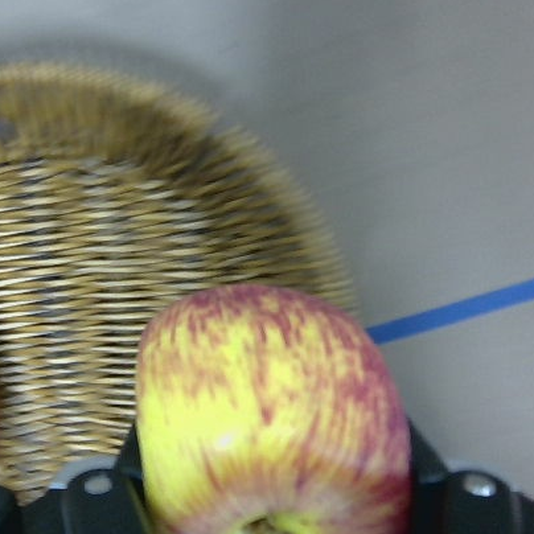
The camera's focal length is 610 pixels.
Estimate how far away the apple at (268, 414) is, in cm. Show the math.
True size: about 5.6 cm
Opposite edges: (136, 414), (405, 414)
Apparent size = 405 - 136 = 269 px
Distance from the camera = focal length * true size / apparent size = 610 * 5.6 / 269 = 12.7 cm
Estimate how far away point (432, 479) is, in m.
0.11
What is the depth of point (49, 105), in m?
0.24
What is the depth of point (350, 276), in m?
0.29
